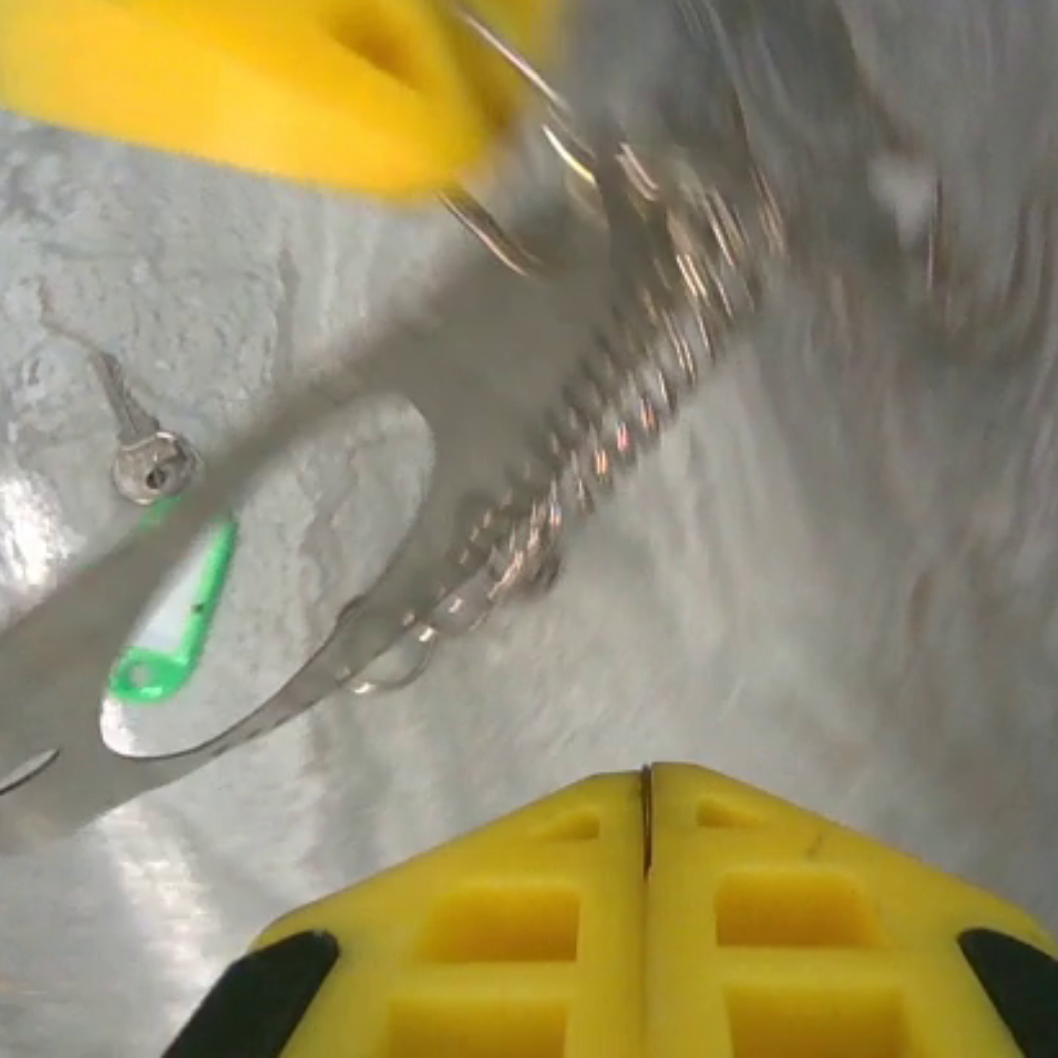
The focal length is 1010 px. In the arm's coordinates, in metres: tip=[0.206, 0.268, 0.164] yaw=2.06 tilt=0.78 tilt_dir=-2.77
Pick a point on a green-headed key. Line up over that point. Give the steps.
Green-headed key: at (171, 631)
Spot straight below the gripper: (569, 804)
Error right in the image ~ -0.093 m
Error up in the image ~ 0.039 m
Image right, in the arm's axes = (cos(yaw), sin(yaw)) = (cos(2.06), sin(2.06)) = (-0.470, 0.883)
Image up, in the arm's axes = (-sin(yaw), cos(yaw)) = (-0.883, -0.470)
Move = error right * image right + error up * image up = -0.093 * (-0.470, 0.883) + 0.039 * (-0.883, -0.470) = (0.009, -0.100) m
New position = tip + move = (0.206, 0.268) + (0.009, -0.100) = (0.215, 0.168) m
Distance to move = sqrt(0.009**2 + (-0.100)**2) = 0.100 m
Lined up to begin with (within 0.02 m)? 0.100 >= 0.02, so no
